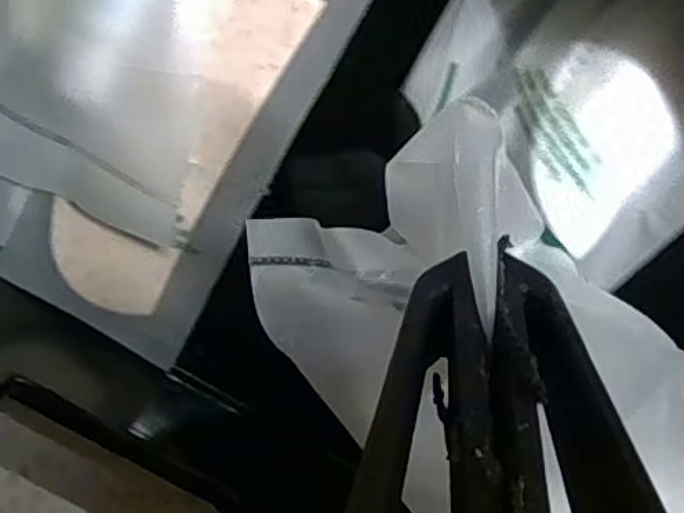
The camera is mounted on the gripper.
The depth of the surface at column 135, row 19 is 0.16 m.
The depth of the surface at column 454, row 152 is 0.14 m.
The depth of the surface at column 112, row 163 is 0.17 m.
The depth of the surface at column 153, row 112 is 0.17 m.
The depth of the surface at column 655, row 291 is 0.15 m.
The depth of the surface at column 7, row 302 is 0.19 m.
